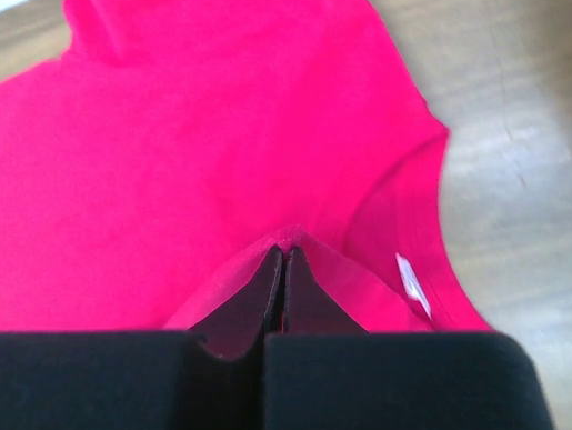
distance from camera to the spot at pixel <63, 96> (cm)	33.7
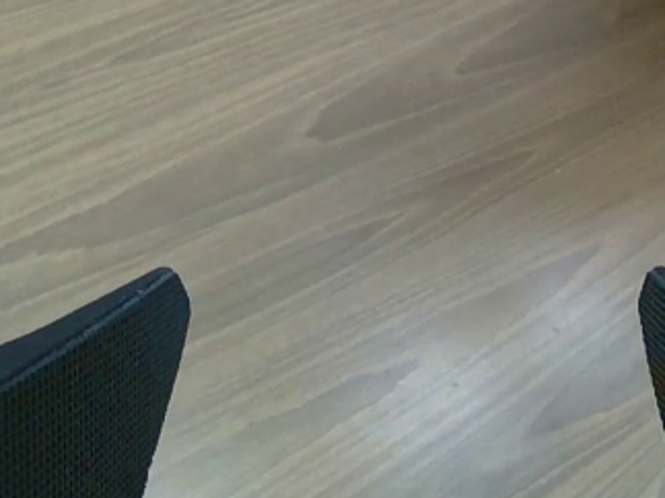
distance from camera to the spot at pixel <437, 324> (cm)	45.1
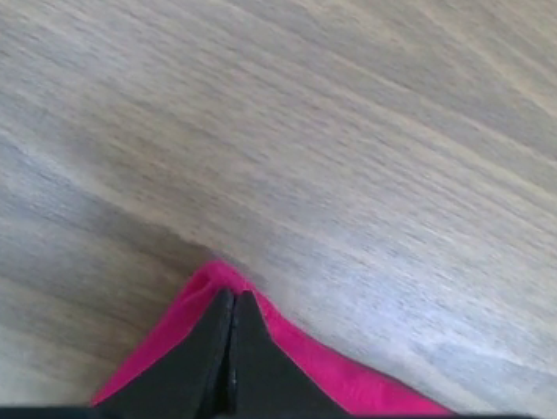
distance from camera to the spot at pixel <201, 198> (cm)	16.1
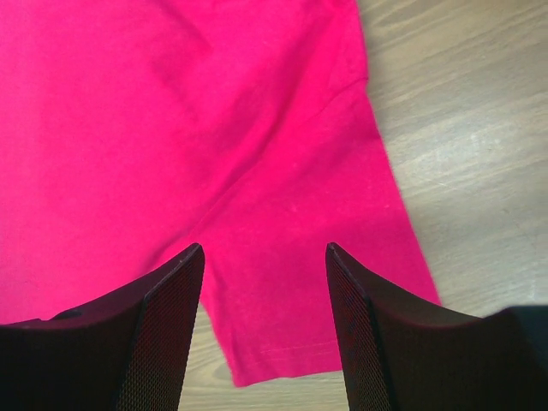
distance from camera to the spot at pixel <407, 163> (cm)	22.5
